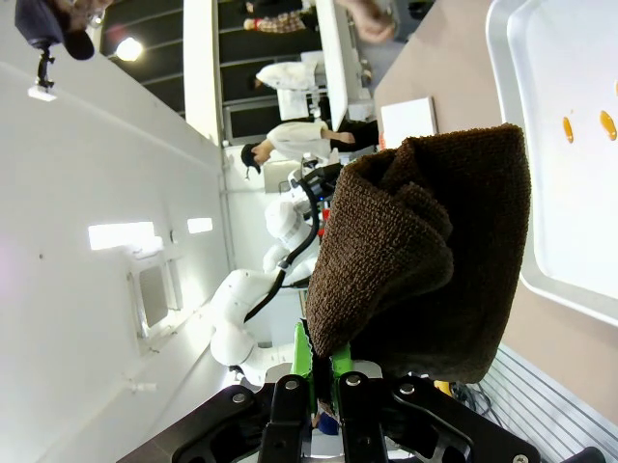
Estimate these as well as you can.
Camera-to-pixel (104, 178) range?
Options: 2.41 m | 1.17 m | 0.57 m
2.41 m

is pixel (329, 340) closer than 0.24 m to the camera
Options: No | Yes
Yes

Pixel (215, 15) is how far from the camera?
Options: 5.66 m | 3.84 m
5.66 m

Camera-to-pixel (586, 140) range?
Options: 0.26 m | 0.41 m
0.26 m

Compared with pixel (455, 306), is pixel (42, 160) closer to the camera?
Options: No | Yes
No

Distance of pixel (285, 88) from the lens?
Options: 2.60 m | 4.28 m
4.28 m

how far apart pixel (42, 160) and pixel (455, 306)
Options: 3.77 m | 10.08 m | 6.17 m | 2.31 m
2.31 m

